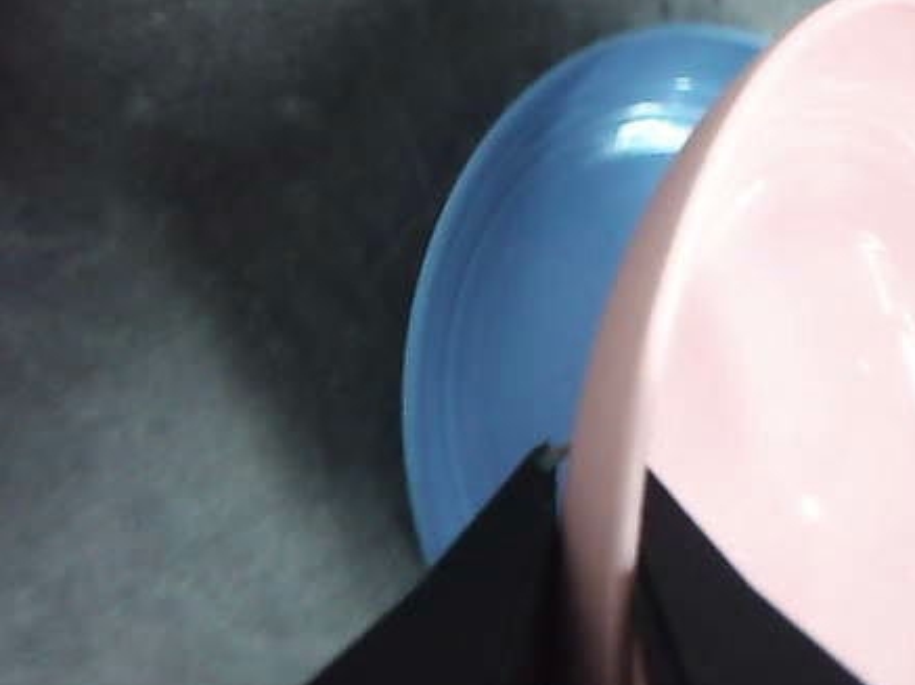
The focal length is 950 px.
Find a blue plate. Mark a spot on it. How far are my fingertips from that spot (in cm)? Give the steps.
Where the fingertips would meet: at (590, 476), depth ≈ 12.3 cm
Blue plate: at (507, 290), depth ≈ 24.3 cm
Forward = object depth − fingertip depth = 24.3 − 12.3 = 12.0 cm
Right of the fingertips ≈ -2.0 cm
Down from the fingertips ≈ -1.9 cm
Distance = √(forward² + right² + down²) = √(12.0² + (-2.0)² + (-1.9)²) = 12.3 cm
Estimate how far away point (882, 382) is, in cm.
20.7
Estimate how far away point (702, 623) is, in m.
0.081
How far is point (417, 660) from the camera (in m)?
0.077
